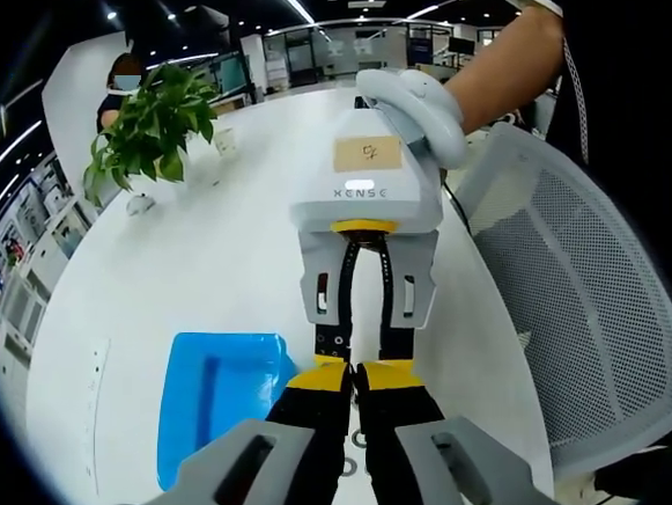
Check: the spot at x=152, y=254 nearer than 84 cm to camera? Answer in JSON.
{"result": true}
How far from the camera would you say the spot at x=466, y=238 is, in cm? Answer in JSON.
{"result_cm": 30.2}
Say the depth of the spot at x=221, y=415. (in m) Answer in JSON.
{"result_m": 0.183}
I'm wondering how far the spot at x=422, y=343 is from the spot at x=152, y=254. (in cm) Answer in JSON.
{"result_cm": 48.7}
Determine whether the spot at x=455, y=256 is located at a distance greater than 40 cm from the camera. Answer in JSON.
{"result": false}
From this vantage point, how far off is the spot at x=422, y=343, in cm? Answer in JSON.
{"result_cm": 21.7}
